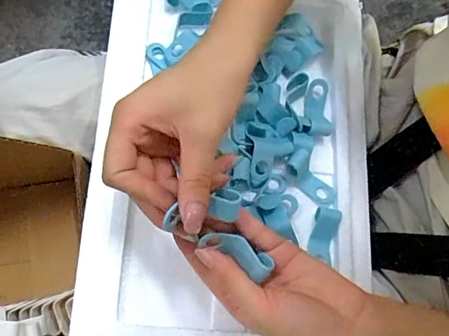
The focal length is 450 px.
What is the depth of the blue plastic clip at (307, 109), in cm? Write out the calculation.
Opposite edges: (304, 71), (310, 135)
Actual size ≈ 5.2 cm
Apparent size = sqrt((310 - 304)^2 + (135 - 71)^2) = 64 px
Distance = focal length * actual size / apparent size = 450 * 5.2 / 64 = 36.6 cm
